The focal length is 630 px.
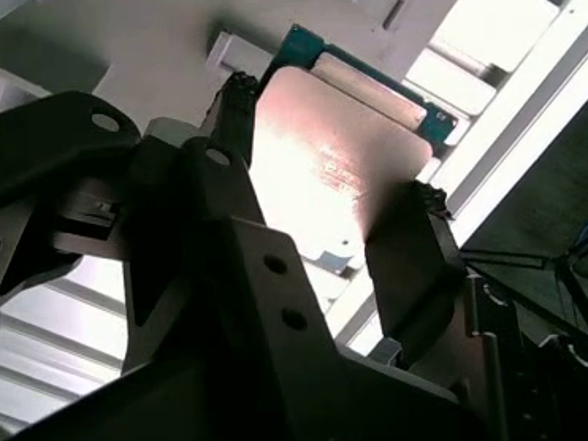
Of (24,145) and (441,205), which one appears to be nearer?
(24,145)

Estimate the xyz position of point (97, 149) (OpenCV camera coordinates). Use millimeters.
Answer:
(-32, -11, 100)

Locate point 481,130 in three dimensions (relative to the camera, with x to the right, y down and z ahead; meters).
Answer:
(0.083, -0.040, 0.280)

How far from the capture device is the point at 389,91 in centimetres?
13.9

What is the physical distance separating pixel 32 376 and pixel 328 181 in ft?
0.946

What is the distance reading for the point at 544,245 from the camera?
1348mm

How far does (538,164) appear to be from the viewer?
123.8 centimetres

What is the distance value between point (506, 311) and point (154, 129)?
73 millimetres

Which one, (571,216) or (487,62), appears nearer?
(487,62)

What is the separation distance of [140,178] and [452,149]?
20.7 centimetres

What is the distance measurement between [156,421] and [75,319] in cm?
29.4

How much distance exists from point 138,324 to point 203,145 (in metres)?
0.033

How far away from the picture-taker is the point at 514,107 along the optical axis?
274 mm

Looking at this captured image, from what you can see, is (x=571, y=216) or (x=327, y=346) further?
(x=571, y=216)

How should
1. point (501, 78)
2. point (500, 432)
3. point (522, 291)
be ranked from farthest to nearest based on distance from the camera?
1. point (522, 291)
2. point (501, 78)
3. point (500, 432)

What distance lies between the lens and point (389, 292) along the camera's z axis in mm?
141

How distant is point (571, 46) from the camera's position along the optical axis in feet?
0.851

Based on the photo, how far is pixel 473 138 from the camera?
0.927 feet

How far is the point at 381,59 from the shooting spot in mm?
254

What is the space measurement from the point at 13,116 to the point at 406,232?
3.43 inches

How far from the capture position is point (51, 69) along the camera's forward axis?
0.771 ft

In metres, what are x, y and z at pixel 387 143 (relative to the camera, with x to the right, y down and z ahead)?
(0.021, -0.018, 0.143)

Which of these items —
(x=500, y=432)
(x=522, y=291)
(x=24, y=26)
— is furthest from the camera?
(x=522, y=291)
